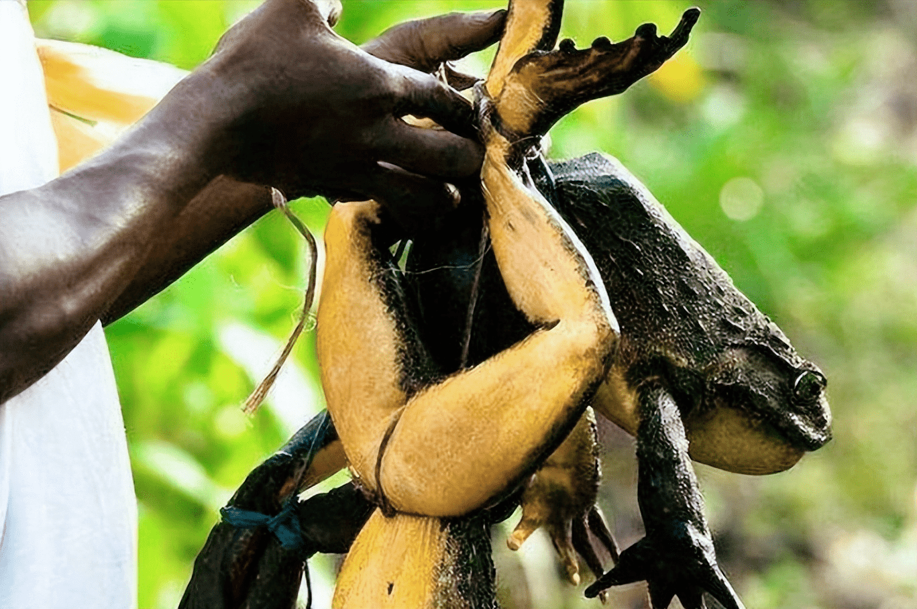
How far back from the lens is the blue string tie in cm? Tell me briefly. Answer: 103.1 cm or so.
Distance of the spot at pixel (112,78) from the lens in cm? Tell me briefly. Answer: Close to 118.6 cm.
What is the true 3D distance from the blue string tie near (272,523) to the spot at pixel (112,78) in cm? Tell me briefly. Answer: Looks like 32.3 cm.
Would the hanging cord near (306,304) be more than 60 cm from the camera in this shot? Answer: yes
What's the depth of the spot at pixel (325,151) in this frame in cm? Answer in a sentence. Answer: The camera is 92.0 cm from the spot at pixel (325,151).
